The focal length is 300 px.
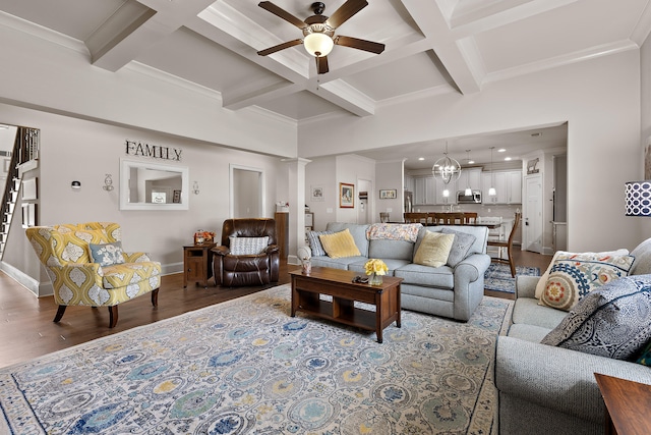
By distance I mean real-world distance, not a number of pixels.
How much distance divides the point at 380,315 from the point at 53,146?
4849 millimetres

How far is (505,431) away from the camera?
45.2 inches

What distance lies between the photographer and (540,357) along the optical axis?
105cm

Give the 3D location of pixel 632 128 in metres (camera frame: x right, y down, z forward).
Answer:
(3.29, -0.95, 3.26)

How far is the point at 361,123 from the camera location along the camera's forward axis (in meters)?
5.24

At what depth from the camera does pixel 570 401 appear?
969mm

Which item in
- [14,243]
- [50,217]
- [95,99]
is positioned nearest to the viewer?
[95,99]

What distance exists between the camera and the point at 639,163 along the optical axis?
3230 millimetres

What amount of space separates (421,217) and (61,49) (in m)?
6.07

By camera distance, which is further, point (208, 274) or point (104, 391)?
point (208, 274)

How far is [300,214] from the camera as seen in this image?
6.21 meters

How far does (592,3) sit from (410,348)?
3327 mm

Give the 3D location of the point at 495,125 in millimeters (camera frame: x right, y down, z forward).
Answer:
(2256, -1212, 4020)

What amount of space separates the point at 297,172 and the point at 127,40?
3.64 metres

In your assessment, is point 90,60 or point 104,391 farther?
point 90,60

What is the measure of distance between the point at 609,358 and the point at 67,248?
4.13 metres

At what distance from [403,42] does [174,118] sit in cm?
308

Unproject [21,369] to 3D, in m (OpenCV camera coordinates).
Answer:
(-2.13, 1.07, 2.13)

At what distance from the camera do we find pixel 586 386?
947 millimetres

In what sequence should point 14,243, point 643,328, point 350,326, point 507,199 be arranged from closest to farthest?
point 643,328, point 350,326, point 14,243, point 507,199

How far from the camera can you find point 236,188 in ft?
27.1

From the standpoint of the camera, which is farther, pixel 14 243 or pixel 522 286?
pixel 14 243

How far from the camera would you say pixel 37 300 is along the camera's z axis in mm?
3852
